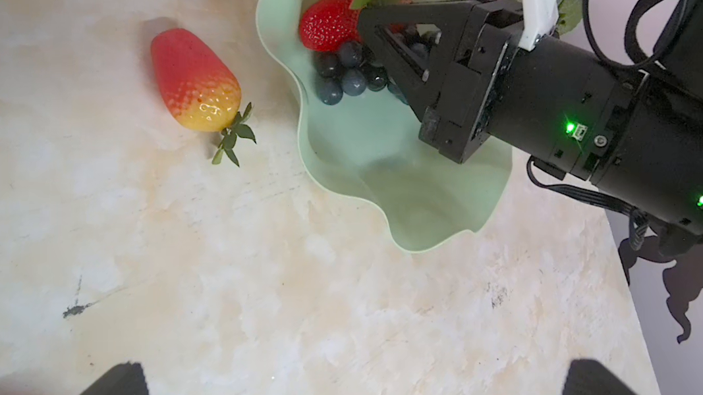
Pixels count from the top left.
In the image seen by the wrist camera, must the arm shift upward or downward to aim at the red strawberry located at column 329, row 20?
up
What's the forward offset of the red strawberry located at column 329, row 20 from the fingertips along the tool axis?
about 240mm
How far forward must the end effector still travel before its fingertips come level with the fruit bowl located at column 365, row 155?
about 231mm
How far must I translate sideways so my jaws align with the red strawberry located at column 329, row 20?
11mm left
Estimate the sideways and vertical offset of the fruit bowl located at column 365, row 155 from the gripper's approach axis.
14mm right; 73mm down
